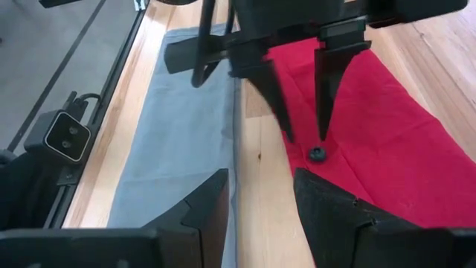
hand lateral shift for the red cloth seen at 397,162 (mm; positive means left): -119
